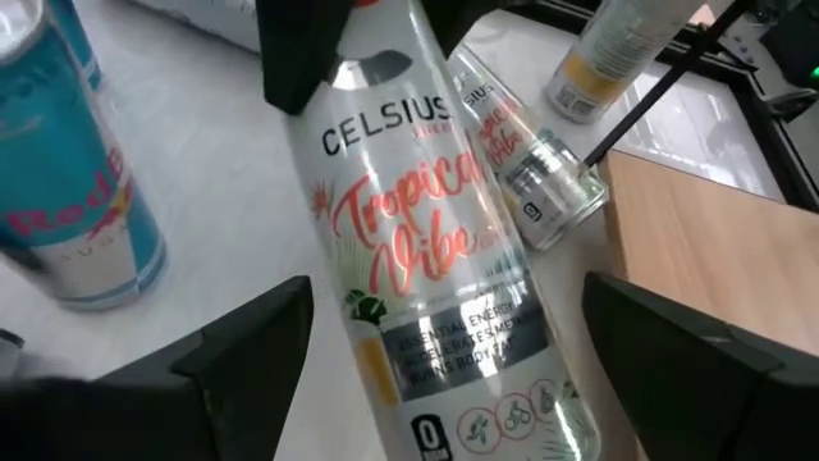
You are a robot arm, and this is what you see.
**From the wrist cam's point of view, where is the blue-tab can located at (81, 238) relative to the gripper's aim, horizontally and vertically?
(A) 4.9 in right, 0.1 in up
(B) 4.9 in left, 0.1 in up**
B

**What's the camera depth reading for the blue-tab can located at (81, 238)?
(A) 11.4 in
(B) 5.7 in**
B

